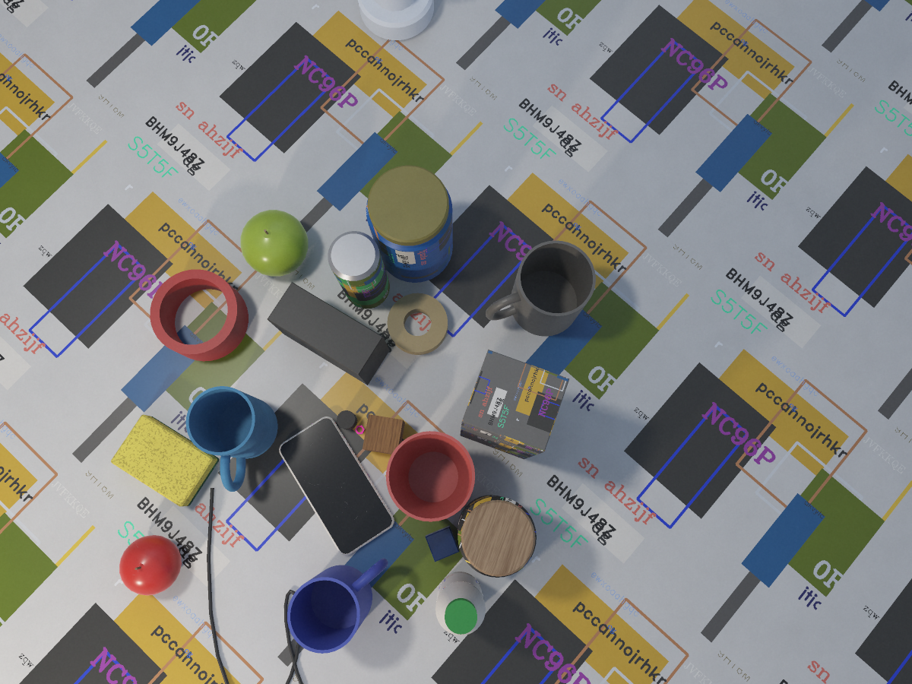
What's the distance between the surface at [116, 455] and the phone @ [336, 486]?
[A] 24 centimeters [B] 8 centimeters [C] 14 centimeters
A
Which has more distance from the camera: the jar @ [411, 223] or the surface at [447, 178]?
[A] the surface at [447, 178] [B] the jar @ [411, 223]
A
Where along the depth axis is the surface at [615, 270], counting from the camera?
[A] 163 centimeters [B] 92 centimeters
B
What distance separates the surface at [308, 319] from the camera?
[A] 142 centimeters [B] 82 centimeters [C] 430 centimeters [D] 247 centimeters
B
What is the distance between the camera and the phone @ [336, 486]?
[A] 86 centimeters [B] 162 centimeters
A
